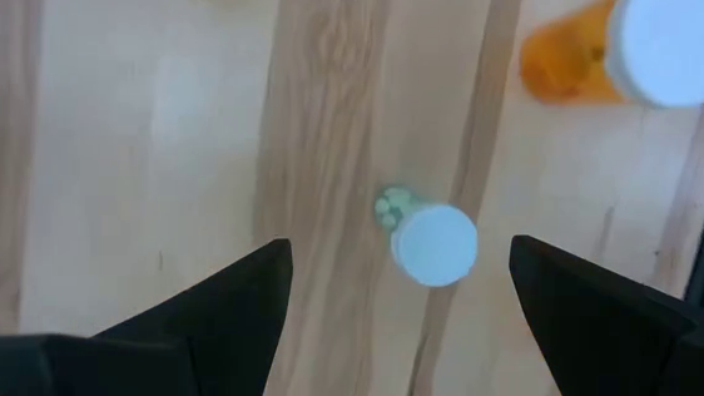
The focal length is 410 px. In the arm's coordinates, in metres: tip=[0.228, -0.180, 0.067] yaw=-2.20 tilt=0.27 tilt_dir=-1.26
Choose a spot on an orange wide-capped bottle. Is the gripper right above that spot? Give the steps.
Orange wide-capped bottle: pixel (677, 30)
Where the gripper would land: (388, 241)
Gap right in the picture ≈ 0.083 m
Gap up in the picture ≈ 0.062 m
Picture right, in the arm's axes = (cos(yaw), sin(yaw)) = (cos(-2.20), sin(-2.20)) = (-0.589, -0.808)
Picture up, in the arm's axes = (-sin(yaw), cos(yaw)) = (0.808, -0.589)
Move = gap right × picture right + gap up × picture up = 0.083 × (-0.589, -0.808) + 0.062 × (0.808, -0.589) = (0.001, -0.104) m
Goal = tip + move = (0.228, -0.180) + (0.001, -0.104) = (0.229, -0.284) m
Distance to move = √(0.001² + (-0.104)²) = 0.104 m
Lined up (within 0.02 m)? 0.104 ≥ 0.02, so no
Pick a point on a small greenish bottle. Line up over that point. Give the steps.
Small greenish bottle: pixel (434, 243)
Where the gripper would land: (388, 241)
Gap right in the picture ≈ 0.014 m
Gap up in the picture ≈ 0.000 m
Picture right, in the arm's axes = (cos(yaw), sin(yaw)) = (cos(-2.20), sin(-2.20)) = (-0.589, -0.808)
Picture up, in the arm's axes = (-sin(yaw), cos(yaw)) = (0.808, -0.589)
Move = gap right × picture right + gap up × picture up = 0.014 × (-0.589, -0.808) + 0.000 × (0.808, -0.589) = (-0.008, -0.011) m
Goal = tip + move = (0.228, -0.180) + (-0.008, -0.011) = (0.220, -0.191) m
Distance to move = √((-0.008)² + (-0.011)²) = 0.014 m
Already lined up (within 0.02 m)? 0.014 < 0.02, so yes
